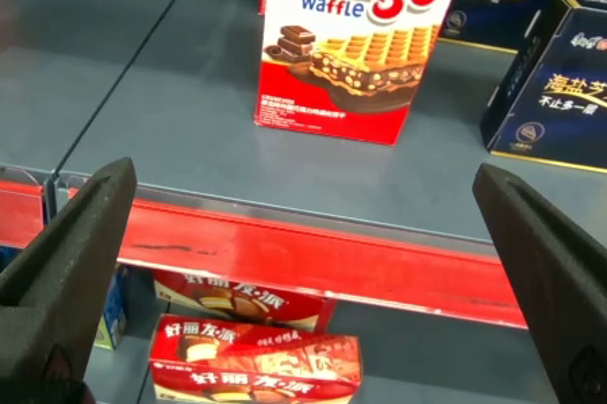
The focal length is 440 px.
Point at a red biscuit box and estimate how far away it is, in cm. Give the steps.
Position in the image: (252, 358)
Edges: (151, 354), (362, 378)
Span in the image = sqrt((362 - 151)**2 + (378 - 354)**2) = 212 px
Physical span ~ 24.5 cm
Distance = focal length * physical span / span in the image = 440 * 24.5 / 212 = 50.8 cm
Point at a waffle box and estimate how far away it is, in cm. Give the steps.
Position in the image: (353, 38)
Edges: (263, 34), (434, 45)
Span in the image = sqrt((434 - 263)**2 + (45 - 34)**2) = 171 px
Physical span ~ 10.1 cm
Distance = focal length * physical span / span in the image = 440 * 10.1 / 171 = 26.0 cm
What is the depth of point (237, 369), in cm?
49.8
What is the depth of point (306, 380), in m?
0.50
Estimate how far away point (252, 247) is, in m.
0.26
